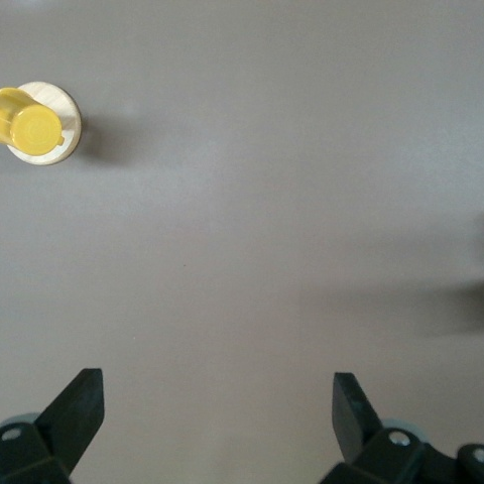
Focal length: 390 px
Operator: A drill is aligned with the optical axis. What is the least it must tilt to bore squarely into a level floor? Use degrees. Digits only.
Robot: 7
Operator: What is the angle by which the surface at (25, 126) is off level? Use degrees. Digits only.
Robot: 61
